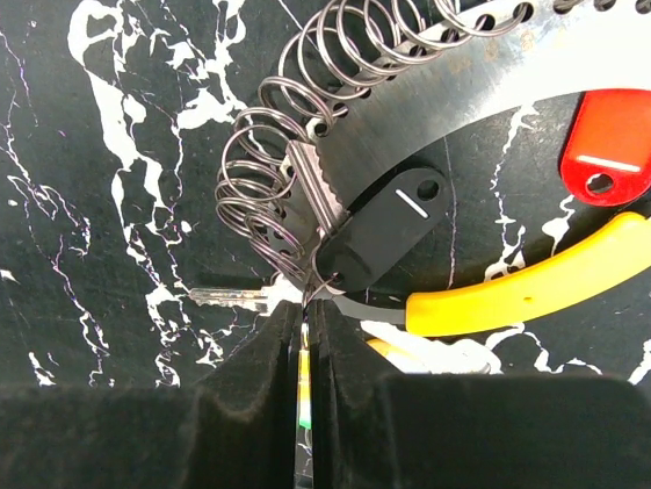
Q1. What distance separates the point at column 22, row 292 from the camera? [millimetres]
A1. 202 mm.

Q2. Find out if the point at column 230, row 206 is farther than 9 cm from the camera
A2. Yes.

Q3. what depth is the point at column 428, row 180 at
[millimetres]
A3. 133 mm.

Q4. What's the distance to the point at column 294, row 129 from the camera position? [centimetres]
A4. 13.3 cm.

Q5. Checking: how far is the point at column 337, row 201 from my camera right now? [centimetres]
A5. 13.9 cm.

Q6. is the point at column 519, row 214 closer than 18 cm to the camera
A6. Yes.

